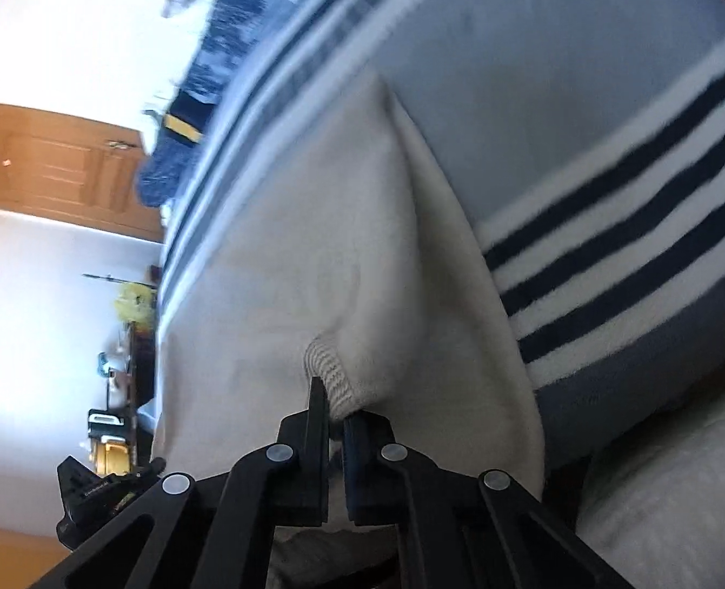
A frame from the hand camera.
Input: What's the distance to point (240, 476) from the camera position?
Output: Approximately 67 mm
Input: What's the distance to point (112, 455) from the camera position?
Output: Approximately 1101 mm
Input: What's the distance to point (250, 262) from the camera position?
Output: Approximately 331 mm
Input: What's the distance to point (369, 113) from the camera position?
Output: Approximately 231 mm
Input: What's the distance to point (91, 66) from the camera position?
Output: Approximately 1088 mm
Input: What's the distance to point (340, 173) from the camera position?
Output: Approximately 247 mm
